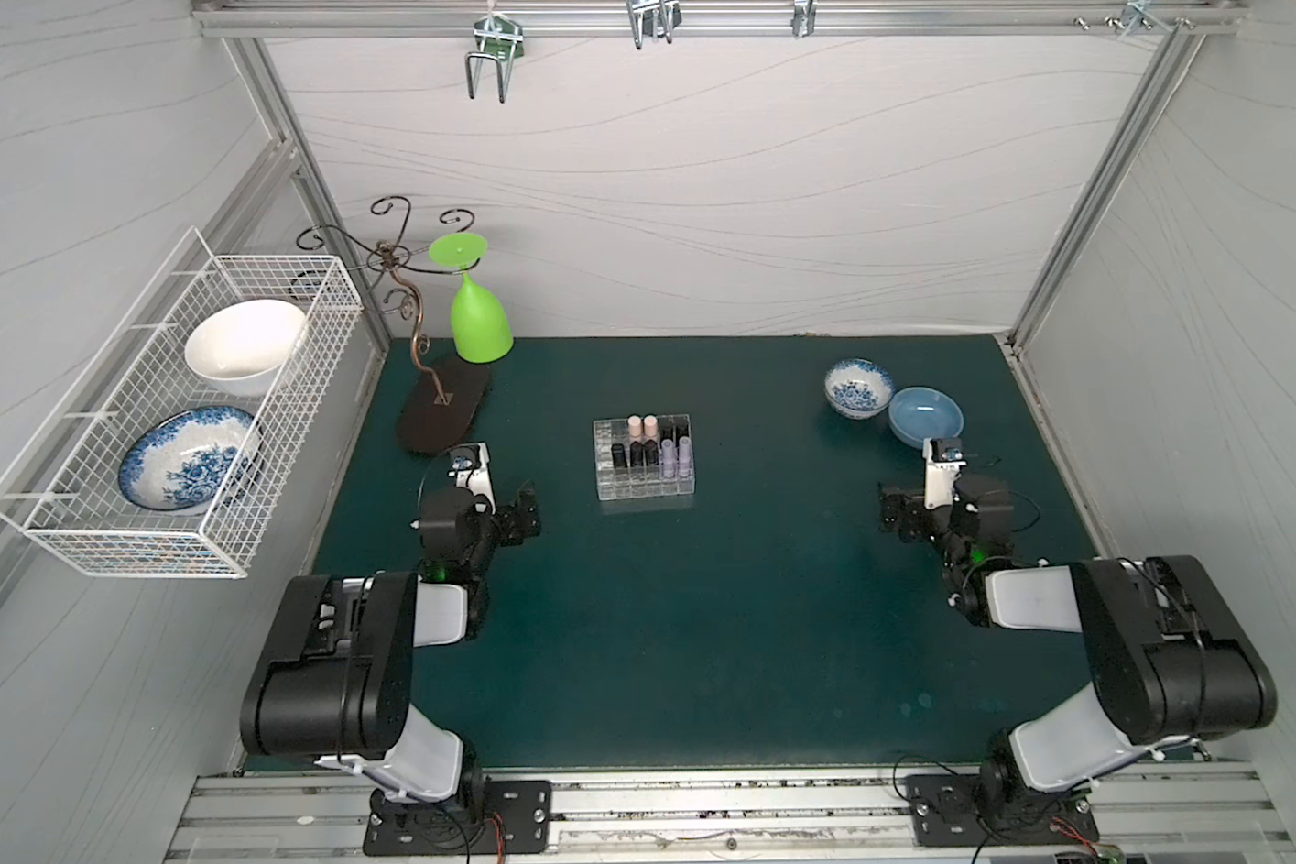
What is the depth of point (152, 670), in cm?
70.4
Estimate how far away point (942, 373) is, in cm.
119.5
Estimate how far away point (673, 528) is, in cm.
100.3
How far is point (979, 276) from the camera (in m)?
1.187
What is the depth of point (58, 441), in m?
0.595
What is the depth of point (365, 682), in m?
0.457
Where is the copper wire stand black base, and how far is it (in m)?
(433, 419), 1.104 m
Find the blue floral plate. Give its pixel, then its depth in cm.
(179, 460), 65.4 cm
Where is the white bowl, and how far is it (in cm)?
(245, 357), 71.9 cm
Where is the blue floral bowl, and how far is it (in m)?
(856, 388), 1.144 m
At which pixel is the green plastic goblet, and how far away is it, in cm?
(482, 334), 94.1 cm
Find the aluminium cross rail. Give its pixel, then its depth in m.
(700, 16), 0.807 m
